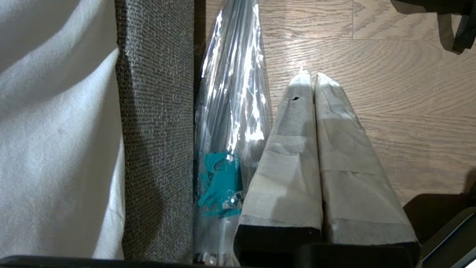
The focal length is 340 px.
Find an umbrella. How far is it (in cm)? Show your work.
Pixel: (232, 110)
Opposite edges: (200, 87), (267, 88)
Span in pixels = sqrt((267 - 200)**2 + (88 - 87)**2) = 67 px
Actual span ~ 11.2 cm
Distance = focal length * actual span / span in pixels = 340 * 11.2 / 67 = 56.8 cm
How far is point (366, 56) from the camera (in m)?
0.59
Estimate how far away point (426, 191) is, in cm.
58.5
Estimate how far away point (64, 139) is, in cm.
19.7
